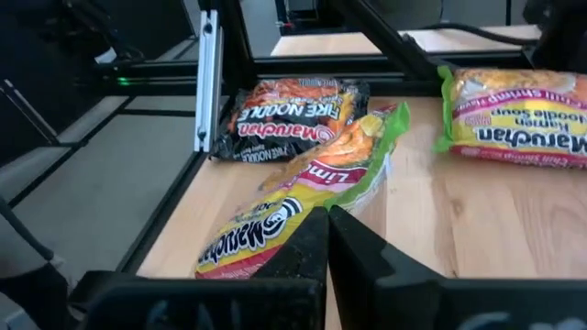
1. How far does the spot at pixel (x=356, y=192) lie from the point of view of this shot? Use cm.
Depth: 13.8cm.
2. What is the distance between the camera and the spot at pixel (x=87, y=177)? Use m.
It's roughly 1.546m from the lens.
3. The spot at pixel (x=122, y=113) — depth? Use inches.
77.9in from the camera.
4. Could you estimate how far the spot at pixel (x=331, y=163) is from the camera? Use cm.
The camera is 14.8cm from the spot at pixel (x=331, y=163).
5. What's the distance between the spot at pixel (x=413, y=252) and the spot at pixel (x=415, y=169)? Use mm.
approx 82mm
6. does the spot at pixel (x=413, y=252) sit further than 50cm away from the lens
nope
